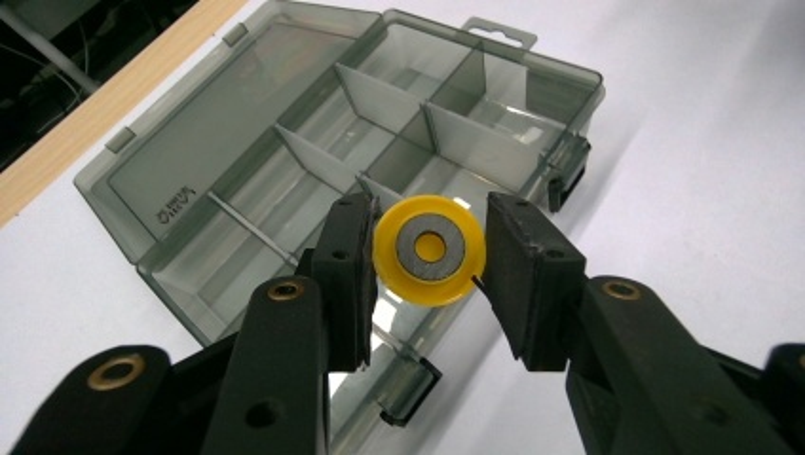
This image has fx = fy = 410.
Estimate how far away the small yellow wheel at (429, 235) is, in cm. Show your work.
Real span ≈ 2.6 cm
Endpoints: (429, 196), (429, 306)
Apparent span = 306 - 196 = 110 px
Distance = focal length · real span / apparent span = 410 · 2.6 / 110 = 9.7 cm
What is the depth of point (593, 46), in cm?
24.4
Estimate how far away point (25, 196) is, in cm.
33.2
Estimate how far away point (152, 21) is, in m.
1.540
